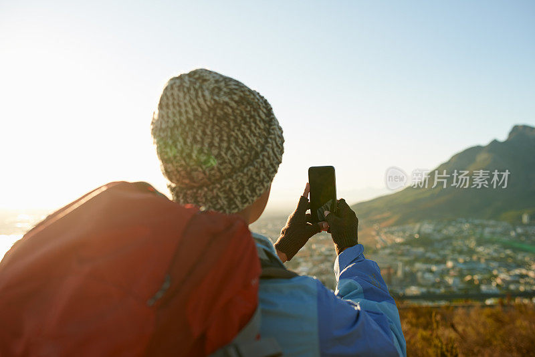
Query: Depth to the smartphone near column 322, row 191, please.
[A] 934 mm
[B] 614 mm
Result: A
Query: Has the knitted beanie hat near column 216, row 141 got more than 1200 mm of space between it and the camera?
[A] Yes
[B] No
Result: B
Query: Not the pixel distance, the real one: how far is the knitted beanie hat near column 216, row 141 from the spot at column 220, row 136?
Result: 10 mm
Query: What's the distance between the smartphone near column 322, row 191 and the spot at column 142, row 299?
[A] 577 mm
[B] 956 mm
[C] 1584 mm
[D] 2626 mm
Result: A
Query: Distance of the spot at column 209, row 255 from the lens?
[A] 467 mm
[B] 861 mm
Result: A
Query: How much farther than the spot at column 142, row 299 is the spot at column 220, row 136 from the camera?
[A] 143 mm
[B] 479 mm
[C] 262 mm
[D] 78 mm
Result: A
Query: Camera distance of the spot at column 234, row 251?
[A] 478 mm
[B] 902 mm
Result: A
